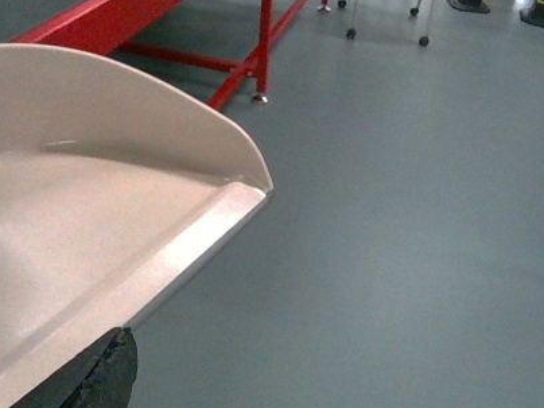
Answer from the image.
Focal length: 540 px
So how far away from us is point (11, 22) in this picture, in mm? 946 mm, roughly.
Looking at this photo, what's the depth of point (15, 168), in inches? I'd estimate 11.9 in.
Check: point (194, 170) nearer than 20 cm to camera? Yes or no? No
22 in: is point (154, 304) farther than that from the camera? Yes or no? No
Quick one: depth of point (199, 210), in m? About 0.276 m.
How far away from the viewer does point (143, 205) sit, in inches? Estimated at 11.3 in.
